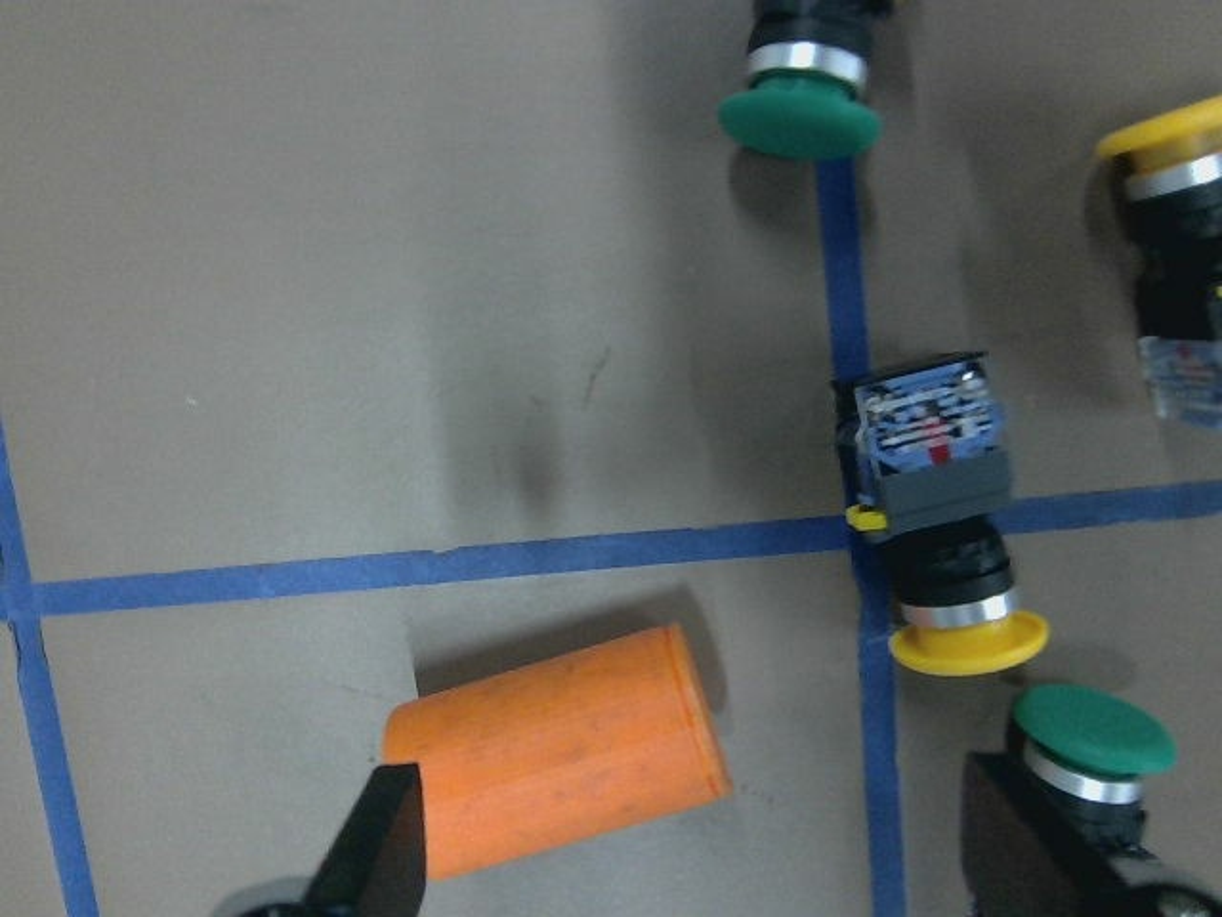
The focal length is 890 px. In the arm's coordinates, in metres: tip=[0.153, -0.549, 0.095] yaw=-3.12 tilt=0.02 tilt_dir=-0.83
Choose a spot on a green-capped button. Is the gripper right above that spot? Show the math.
Green-capped button: at (1093, 730)
Going straight down, the gripper lands at: (672, 678)
Error right in the picture ≈ 0.108 m
Error up in the picture ≈ -0.020 m
Picture right, in the arm's axes = (cos(yaw), sin(yaw)) = (cos(-3.12), sin(-3.12)) = (-1.000, -0.022)
Picture up, in the arm's axes = (-sin(yaw), cos(yaw)) = (0.022, -1.000)
Move = error right × picture right + error up × picture up = 0.108 × (-1.000, -0.022) + (-0.020) × (0.022, -1.000) = (-0.108, 0.018) m
New position = tip + move = (0.153, -0.549) + (-0.108, 0.018) = (0.045, -0.531) m
Length of the move = √((-0.108)² + 0.018²) = 0.109 m
Lined up (within 0.02 m)? 0.109 ≥ 0.02, so no
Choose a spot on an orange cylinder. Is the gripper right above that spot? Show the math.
Orange cylinder: at (575, 746)
Going straight down, the gripper lands at: (672, 678)
Error right in the picture ≈ -0.023 m
Error up in the picture ≈ -0.015 m
Picture right, in the arm's axes = (cos(yaw), sin(yaw)) = (cos(-3.12), sin(-3.12)) = (-1.000, -0.022)
Picture up, in the arm's axes = (-sin(yaw), cos(yaw)) = (0.022, -1.000)
Move = error right × picture right + error up × picture up = -0.023 × (-1.000, -0.022) + (-0.015) × (0.022, -1.000) = (0.023, 0.016) m
New position = tip + move = (0.153, -0.549) + (0.023, 0.016) = (0.176, -0.533) m
Length of the move = √(0.023² + 0.016²) = 0.028 m
Lined up (within 0.02 m)? 0.028 ≥ 0.02, so no
